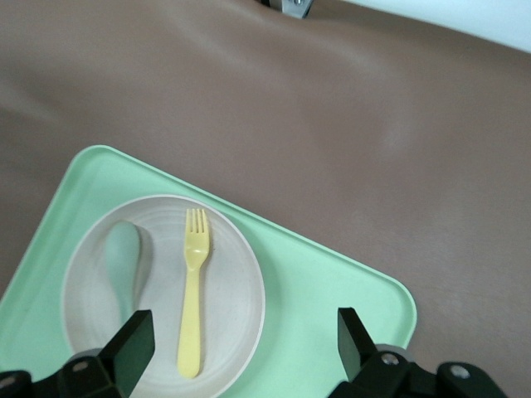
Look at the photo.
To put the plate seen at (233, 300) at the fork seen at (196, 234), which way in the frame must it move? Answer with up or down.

Up

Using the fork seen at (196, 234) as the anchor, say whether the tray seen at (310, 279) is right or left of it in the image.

Right

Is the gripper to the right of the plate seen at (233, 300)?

Yes

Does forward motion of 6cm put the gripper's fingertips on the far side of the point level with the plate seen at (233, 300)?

No

